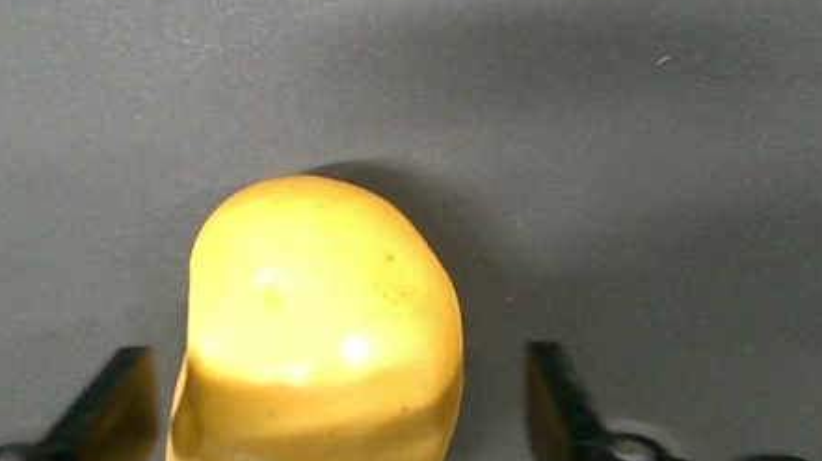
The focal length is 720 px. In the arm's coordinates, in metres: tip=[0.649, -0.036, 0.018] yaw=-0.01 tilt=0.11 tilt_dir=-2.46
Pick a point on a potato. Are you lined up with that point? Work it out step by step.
Potato: at (318, 370)
Spot straight below the gripper: (343, 399)
Gap right in the image ≈ 0.002 m
Gap up in the image ≈ 0.025 m
Image right, in the arm's axes = (cos(yaw), sin(yaw)) = (cos(-0.01), sin(-0.01)) = (1.000, -0.010)
Image up, in the arm's axes = (-sin(yaw), cos(yaw)) = (0.010, 1.000)
Move = gap right × image right + gap up × image up = 0.002 × (1.000, -0.010) + 0.025 × (0.010, 1.000) = (0.002, 0.025) m
Target = tip + move = (0.649, -0.036) + (0.002, 0.025) = (0.651, -0.011) m
Length of the move = √(0.002² + 0.025²) = 0.025 m
Lined up (within 0.02 m)? 0.025 ≥ 0.02, so no
